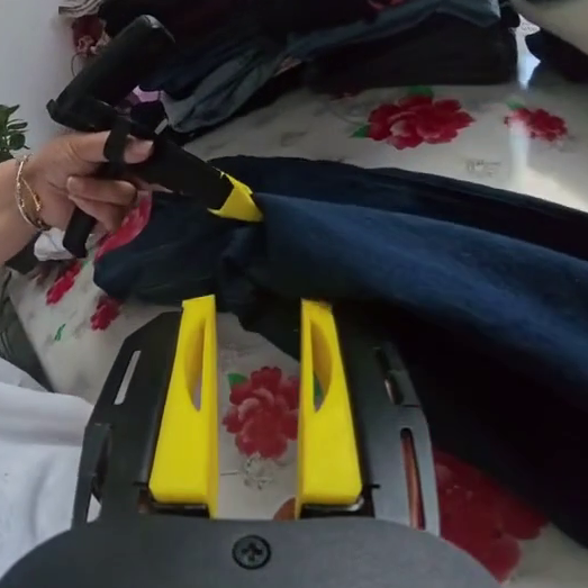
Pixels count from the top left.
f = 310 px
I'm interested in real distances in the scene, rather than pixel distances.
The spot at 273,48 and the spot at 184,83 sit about 212 mm from each other.
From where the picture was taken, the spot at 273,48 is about 495 mm away.
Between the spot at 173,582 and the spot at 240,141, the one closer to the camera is the spot at 173,582.
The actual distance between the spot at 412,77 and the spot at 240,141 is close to 341 mm.
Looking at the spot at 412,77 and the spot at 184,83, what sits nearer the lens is the spot at 412,77.
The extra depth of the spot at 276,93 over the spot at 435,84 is 186 mm.
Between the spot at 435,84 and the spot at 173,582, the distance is 614 mm.
